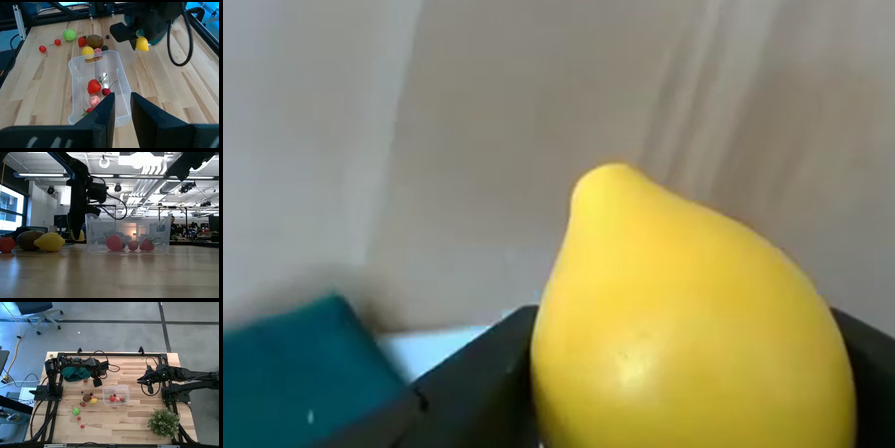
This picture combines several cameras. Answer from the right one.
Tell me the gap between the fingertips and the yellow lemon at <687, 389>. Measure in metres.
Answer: approximately 0.035 metres
